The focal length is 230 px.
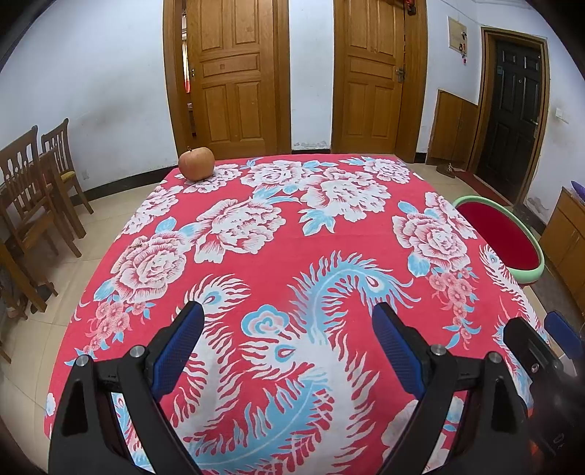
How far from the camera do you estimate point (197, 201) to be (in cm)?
33.4

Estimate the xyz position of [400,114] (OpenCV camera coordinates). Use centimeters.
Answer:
(119.4, -137.6, 192.4)

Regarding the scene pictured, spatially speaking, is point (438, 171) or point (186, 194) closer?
point (186, 194)

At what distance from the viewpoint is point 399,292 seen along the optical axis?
0.627ft

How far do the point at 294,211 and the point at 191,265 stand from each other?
150 mm

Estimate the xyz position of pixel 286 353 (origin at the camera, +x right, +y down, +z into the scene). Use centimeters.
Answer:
(-0.3, 8.3, 15.2)

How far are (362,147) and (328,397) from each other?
2407 millimetres

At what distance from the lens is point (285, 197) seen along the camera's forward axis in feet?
1.090

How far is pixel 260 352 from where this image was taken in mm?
153

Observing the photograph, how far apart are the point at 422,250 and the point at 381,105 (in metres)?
2.285

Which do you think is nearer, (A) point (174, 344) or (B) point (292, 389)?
(A) point (174, 344)

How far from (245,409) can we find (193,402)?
38mm

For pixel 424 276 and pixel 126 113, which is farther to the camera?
pixel 126 113

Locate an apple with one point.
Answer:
[196, 163]

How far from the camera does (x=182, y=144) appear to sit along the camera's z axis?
161.3 cm

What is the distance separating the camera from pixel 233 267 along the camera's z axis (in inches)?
8.75

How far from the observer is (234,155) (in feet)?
6.603

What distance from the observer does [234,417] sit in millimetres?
112
